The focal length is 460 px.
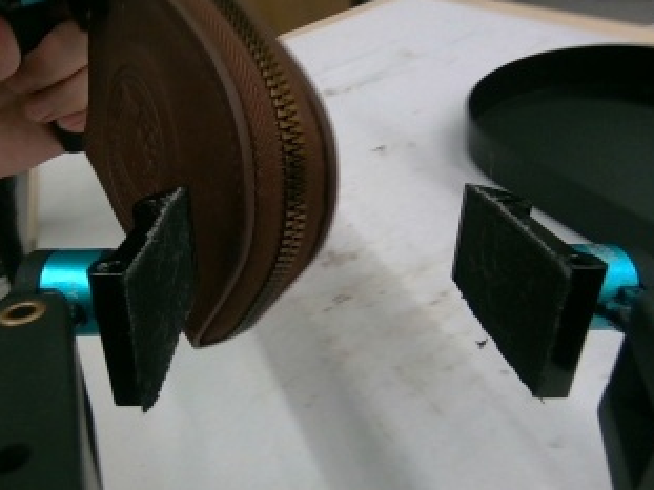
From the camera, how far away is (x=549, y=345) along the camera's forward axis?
8.1cm

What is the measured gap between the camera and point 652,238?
20.8 cm

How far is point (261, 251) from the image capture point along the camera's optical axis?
121mm

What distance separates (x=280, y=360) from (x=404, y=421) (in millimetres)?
63

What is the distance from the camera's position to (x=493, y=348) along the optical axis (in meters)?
0.21

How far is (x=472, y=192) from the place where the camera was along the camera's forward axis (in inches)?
4.15

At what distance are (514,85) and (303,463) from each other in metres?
0.30

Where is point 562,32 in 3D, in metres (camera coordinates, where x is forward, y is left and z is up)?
(0.440, -0.217, 0.197)

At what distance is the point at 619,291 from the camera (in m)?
0.09

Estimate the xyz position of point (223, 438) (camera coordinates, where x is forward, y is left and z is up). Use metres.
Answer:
(0.192, 0.044, -0.083)

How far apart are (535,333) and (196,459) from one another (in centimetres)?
15.6

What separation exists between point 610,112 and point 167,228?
0.34 meters

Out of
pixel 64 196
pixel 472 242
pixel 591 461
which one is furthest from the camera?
pixel 64 196

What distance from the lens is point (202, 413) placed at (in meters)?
0.20

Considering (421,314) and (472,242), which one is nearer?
(472,242)

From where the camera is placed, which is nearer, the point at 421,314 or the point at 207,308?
the point at 207,308

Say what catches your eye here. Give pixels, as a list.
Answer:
- pouch [202, 150]

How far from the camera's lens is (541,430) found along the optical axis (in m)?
0.18
